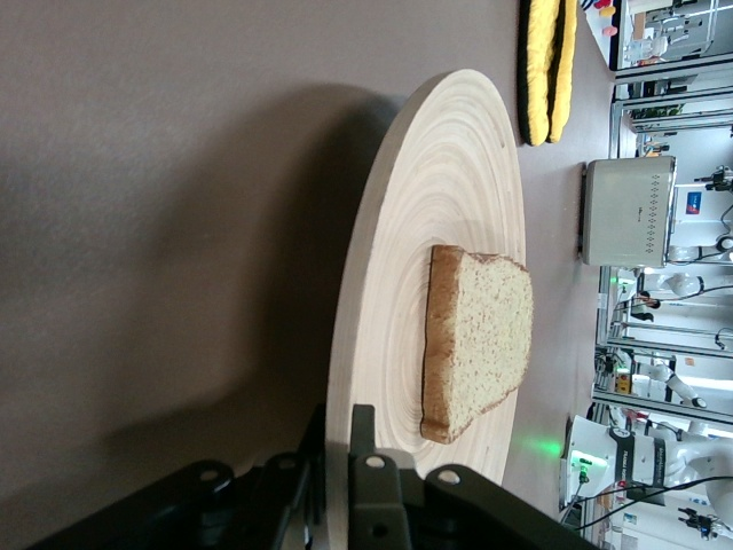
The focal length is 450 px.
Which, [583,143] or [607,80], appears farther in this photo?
[607,80]

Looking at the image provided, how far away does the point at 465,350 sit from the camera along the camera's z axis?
266 millimetres

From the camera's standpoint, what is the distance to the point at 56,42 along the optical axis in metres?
0.112

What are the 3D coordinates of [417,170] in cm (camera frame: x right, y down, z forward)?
(2.2, -5.0, 20.3)

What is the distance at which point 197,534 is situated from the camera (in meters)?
0.109

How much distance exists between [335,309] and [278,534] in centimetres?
14.0

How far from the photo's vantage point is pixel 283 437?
0.635 feet

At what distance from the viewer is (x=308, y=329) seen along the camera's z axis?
0.204m

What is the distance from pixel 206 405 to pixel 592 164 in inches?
41.98

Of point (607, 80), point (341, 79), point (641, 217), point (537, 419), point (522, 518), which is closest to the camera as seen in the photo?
point (522, 518)

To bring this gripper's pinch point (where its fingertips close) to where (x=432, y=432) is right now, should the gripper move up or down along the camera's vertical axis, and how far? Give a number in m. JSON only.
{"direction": "down", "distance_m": 0.026}

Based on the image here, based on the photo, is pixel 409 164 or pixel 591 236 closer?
pixel 409 164

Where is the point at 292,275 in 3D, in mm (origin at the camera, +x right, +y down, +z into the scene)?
(-33, -2, 192)

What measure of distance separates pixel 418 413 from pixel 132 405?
0.531ft

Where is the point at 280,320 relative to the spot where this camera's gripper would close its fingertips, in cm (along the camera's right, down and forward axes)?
(-2.8, -4.5, 2.3)

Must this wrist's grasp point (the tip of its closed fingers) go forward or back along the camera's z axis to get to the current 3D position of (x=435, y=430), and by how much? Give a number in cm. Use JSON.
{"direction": "forward", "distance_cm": 9.0}

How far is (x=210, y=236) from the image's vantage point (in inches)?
6.10

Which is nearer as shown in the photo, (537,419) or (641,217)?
(537,419)

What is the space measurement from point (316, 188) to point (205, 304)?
0.250 feet

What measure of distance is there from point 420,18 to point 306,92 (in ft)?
0.446

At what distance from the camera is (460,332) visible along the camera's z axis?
0.259m

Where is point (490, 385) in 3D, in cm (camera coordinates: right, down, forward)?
(8.2, 7.2, 30.2)

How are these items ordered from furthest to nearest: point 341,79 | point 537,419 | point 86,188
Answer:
1. point 537,419
2. point 341,79
3. point 86,188

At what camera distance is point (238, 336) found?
6.64 inches

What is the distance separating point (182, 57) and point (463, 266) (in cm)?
16.9

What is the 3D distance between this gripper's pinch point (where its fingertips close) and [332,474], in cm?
3.6

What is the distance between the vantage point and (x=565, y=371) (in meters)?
0.985
